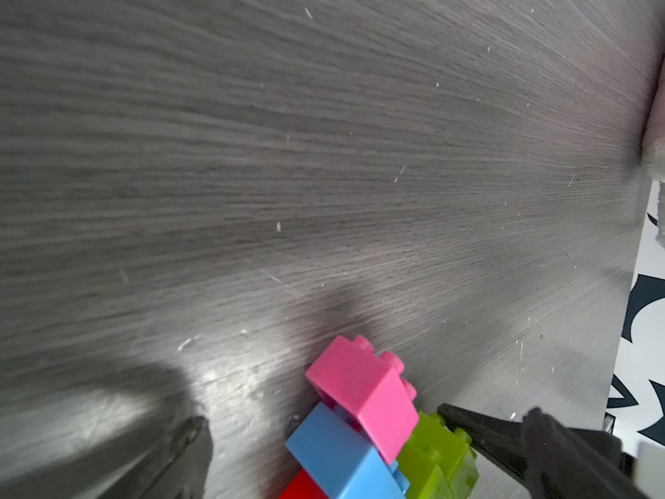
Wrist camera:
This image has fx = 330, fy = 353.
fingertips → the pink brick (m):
0.023
